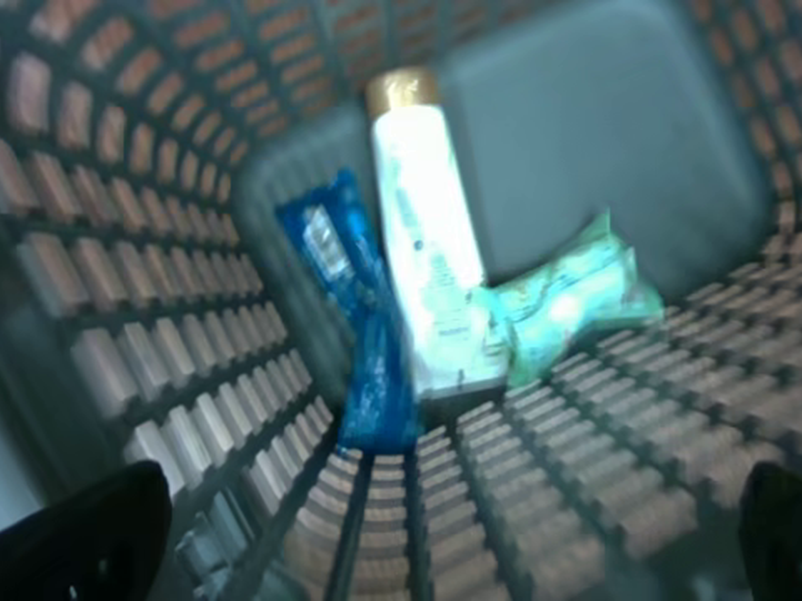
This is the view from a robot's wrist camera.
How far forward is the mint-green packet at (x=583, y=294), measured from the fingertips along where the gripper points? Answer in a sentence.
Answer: I'd say 9.5 in.
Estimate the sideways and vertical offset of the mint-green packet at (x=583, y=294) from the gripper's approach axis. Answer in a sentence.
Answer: Shift 3.4 in to the right and 3.0 in down.
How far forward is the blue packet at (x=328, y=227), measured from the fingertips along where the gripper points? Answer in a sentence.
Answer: I'd say 10.4 in.
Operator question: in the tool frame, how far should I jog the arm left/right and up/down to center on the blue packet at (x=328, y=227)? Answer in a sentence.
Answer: The alignment correction needed for the blue packet at (x=328, y=227) in the gripper frame is 3.0 in to the left and 1.5 in down.
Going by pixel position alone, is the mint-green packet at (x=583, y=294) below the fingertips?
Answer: No.
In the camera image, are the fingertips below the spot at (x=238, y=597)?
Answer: No.
